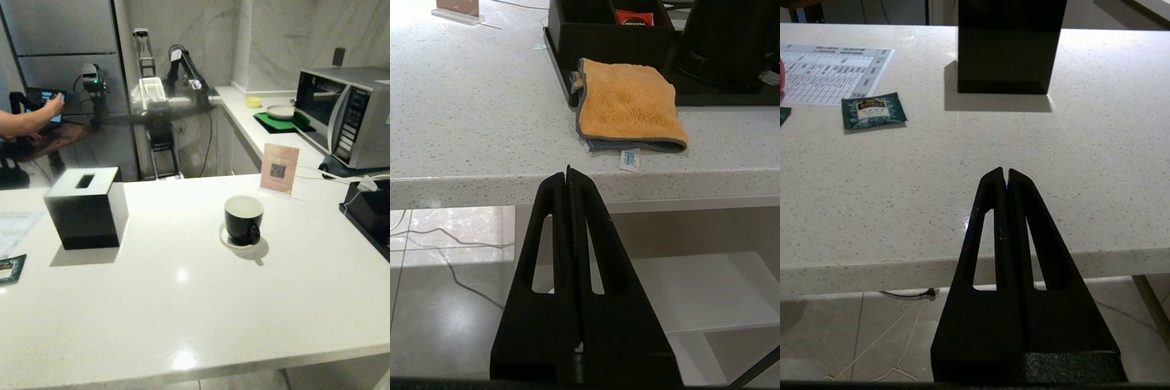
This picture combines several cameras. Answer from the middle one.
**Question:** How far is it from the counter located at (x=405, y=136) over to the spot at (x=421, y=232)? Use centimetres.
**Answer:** 107.1 cm

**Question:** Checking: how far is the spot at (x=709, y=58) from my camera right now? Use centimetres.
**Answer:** 49.6 cm

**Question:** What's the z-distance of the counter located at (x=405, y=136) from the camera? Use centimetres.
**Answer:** 33.9 cm

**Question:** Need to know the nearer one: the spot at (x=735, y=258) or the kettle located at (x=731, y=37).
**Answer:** the kettle located at (x=731, y=37)

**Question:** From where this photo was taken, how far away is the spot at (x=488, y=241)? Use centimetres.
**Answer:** 130.6 cm

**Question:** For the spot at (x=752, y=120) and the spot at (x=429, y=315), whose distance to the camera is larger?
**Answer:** the spot at (x=429, y=315)

